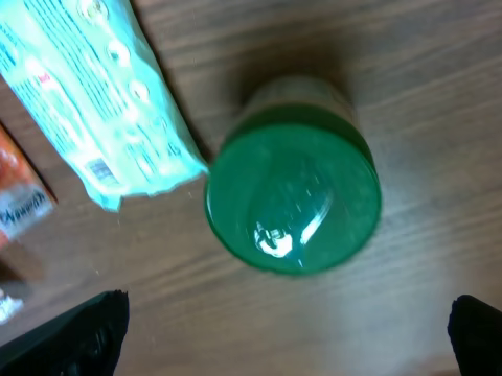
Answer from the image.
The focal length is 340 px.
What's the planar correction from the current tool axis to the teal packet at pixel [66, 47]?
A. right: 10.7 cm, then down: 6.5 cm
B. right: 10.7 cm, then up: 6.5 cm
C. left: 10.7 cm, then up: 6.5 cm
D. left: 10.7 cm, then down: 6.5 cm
C
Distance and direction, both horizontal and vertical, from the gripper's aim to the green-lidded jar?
Right: 0.2 cm, then up: 1.9 cm
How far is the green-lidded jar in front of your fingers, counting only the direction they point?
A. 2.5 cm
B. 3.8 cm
B
